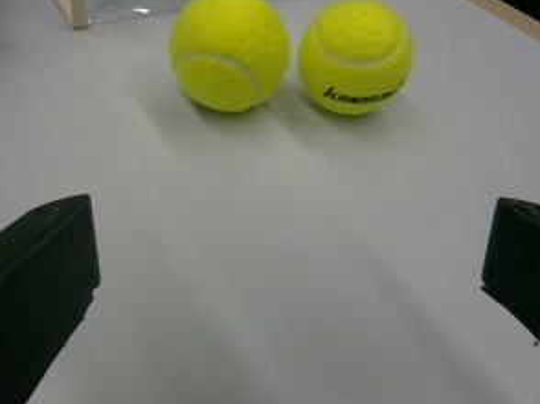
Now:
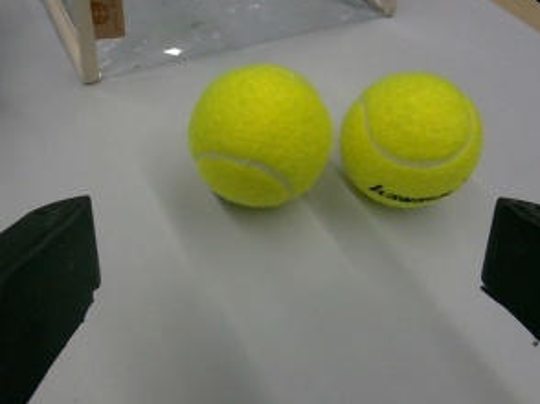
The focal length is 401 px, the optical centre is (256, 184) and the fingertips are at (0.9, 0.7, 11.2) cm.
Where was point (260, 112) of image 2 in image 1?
[228, 15]
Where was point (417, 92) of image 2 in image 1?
[357, 6]
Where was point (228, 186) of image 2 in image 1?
[204, 82]
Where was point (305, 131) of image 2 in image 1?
[266, 32]
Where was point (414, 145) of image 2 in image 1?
[355, 46]
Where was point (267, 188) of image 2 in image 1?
[236, 81]
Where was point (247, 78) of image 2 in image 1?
out of view
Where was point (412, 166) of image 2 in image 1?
[355, 65]
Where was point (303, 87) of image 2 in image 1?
[264, 1]
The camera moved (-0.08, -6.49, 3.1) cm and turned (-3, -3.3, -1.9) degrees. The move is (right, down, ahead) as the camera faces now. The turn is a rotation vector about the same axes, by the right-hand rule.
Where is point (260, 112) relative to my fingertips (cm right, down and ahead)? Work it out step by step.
Match in image 1: (228, 15)
Lens distortion: small
Corrected for the turn = (228, 15) rotated by (3, 3.3, 1.9) degrees = (257, -10)
Shift in y = -10 - 112 = -122 px
Pixels from centre = -10 - 184 = -194 px
Depth = (focal length * move down - pixels from centre * move ahead) / shift = (401 * (-6.49) - (-194) * 3.1) / (-122) = (-2602.49 - (-601.4)) / (-122) = -2001.09 / (-122) = 16.4 cm
Right of the camera = (x - centre x) * depth / focal length = (260 - 256) * 16.4 / 401 = 0.2 cm
Down from the camera = (y - centre y) * depth / focal length = (112 - 184) * 16.4 / 401 = -2.9 cm
Offset = (right, down, depth) - fingertips = (0.2, -2.9, 16.4) - (0.9, 0.7, 11.2) = (-0.7, -3.6, 5.2) cm
Between the fingers? no
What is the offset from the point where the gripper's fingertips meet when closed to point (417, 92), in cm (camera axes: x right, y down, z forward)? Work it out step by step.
Match in image 1: (357, 6)
Lens distortion: small
Corrected for the turn = (357, 6) rotated by (3, 3.3, 1.9) degrees = (391, -19)
Shift in y = -19 - 92 = -111 px
Pixels from centre = -19 - 184 = -203 px
Depth = (focal length * move down - pixels from centre * move ahead) / shift = (401 * (-6.49) - (-203) * 3.1) / (-111) = (-2602.49 - (-629.3)) / (-111) = -1973.19 / (-111) = 17.8 cm
Right of the camera = (x - centre x) * depth / focal length = (417 - 256) * 17.8 / 401 = 7.1 cm
Down from the camera = (y - centre y) * depth / focal length = (92 - 184) * 17.8 / 401 = -4.1 cm
Offset = (right, down, depth) - fingertips = (7.1, -4.1, 17.8) - (0.9, 0.7, 11.2) = (6.2, -4.8, 6.6) cm
Between the fingers? no
